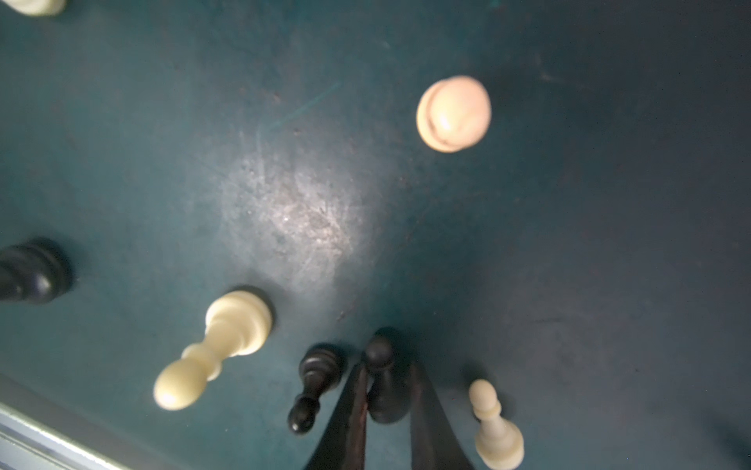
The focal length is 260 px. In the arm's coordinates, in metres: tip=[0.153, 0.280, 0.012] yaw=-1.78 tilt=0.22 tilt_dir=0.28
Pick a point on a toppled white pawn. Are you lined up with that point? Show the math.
Toppled white pawn: pixel (455, 103)
Going straight down, the gripper lands at: (381, 381)
Offset right in the image ~ 0.016 m
Offset up in the image ~ 0.081 m
Image right, in the arm's axes = (cos(yaw), sin(yaw)) = (cos(-1.78), sin(-1.78)) = (-0.208, -0.978)
Image up, in the arm's axes = (-sin(yaw), cos(yaw)) = (0.978, -0.208)
Move = offset right * image right + offset up * image up = 0.016 * (-0.208, -0.978) + 0.081 * (0.978, -0.208) = (0.076, -0.032) m
New position = tip + move = (0.153, 0.280) + (0.076, -0.032) = (0.229, 0.248) m
Length of the move = sqrt(0.076**2 + (-0.032)**2) = 0.082 m
Lined up (within 0.02 m)? 0.082 >= 0.02, so no
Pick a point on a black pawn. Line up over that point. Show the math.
Black pawn: pixel (322, 364)
Going straight down, the gripper lands at: (381, 381)
Offset right in the image ~ -0.021 m
Offset up in the image ~ 0.006 m
Image right, in the arm's axes = (cos(yaw), sin(yaw)) = (cos(-1.78), sin(-1.78)) = (-0.208, -0.978)
Image up, in the arm's axes = (-sin(yaw), cos(yaw)) = (0.978, -0.208)
Move = offset right * image right + offset up * image up = -0.021 * (-0.208, -0.978) + 0.006 * (0.978, -0.208) = (0.010, 0.019) m
New position = tip + move = (0.153, 0.280) + (0.010, 0.019) = (0.163, 0.299) m
Length of the move = sqrt(0.010**2 + 0.019**2) = 0.021 m
Lined up to begin with (within 0.02 m)? 0.021 >= 0.02, so no
